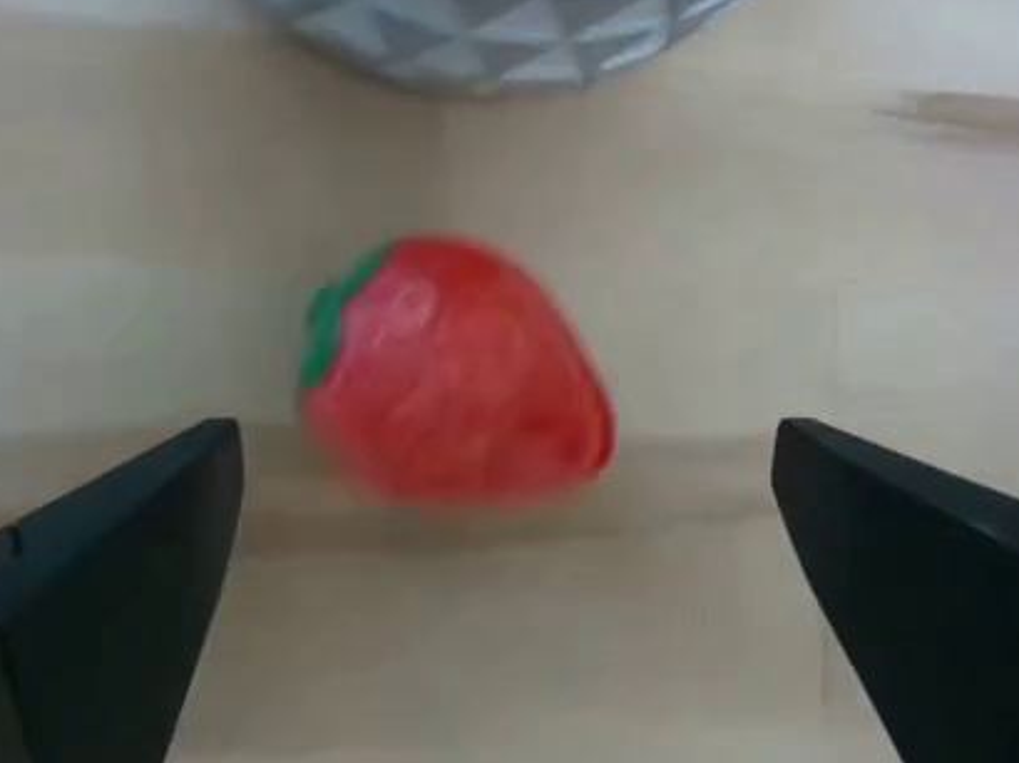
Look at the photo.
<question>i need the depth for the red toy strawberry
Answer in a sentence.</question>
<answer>The camera's distance to the red toy strawberry comes out to 114 mm.</answer>
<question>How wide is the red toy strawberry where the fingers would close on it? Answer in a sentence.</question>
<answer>The real width of the red toy strawberry is roughly 44 mm.</answer>
